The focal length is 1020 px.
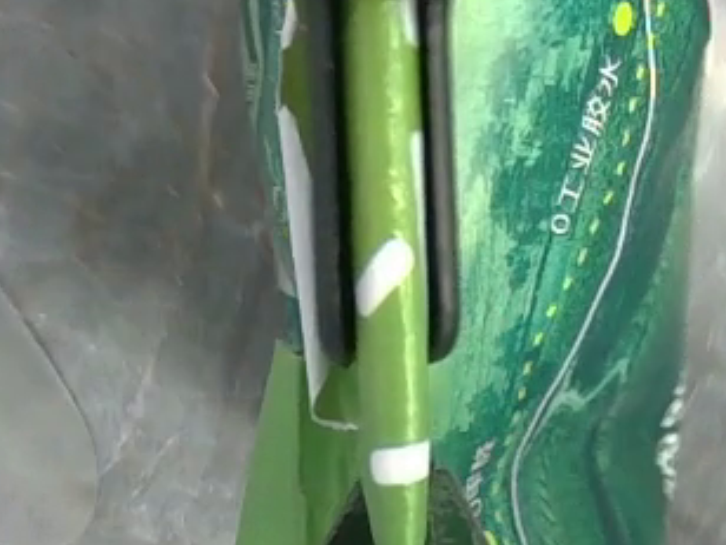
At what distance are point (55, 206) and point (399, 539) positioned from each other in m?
0.257

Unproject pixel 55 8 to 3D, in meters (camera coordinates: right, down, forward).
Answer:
(-0.094, -0.080, 0.326)

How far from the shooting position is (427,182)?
0.108m

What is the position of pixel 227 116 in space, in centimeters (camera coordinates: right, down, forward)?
(-4.3, -4.9, 33.4)

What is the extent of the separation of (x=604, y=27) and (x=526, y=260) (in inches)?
1.47

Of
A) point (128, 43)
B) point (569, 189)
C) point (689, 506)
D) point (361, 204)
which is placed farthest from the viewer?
point (689, 506)

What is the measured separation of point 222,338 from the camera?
13.59 inches

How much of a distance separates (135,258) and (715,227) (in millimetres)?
198

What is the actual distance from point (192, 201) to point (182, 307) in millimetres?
35

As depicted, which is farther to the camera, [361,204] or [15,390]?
[15,390]

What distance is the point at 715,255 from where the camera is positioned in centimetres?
35.4

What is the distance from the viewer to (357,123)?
103 millimetres

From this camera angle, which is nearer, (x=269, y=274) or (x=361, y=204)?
(x=361, y=204)

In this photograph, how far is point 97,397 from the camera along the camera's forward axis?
0.345 metres

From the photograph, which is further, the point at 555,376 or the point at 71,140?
the point at 71,140

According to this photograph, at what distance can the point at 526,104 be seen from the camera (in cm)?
15.1

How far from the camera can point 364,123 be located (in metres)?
0.102

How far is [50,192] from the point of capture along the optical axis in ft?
1.096

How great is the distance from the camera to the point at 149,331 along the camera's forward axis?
343 millimetres

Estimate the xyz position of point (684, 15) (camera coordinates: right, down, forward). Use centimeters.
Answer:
(5.3, -4.2, 17.0)

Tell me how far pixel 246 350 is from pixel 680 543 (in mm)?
177

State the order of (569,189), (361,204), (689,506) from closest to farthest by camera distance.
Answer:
(361,204) → (569,189) → (689,506)
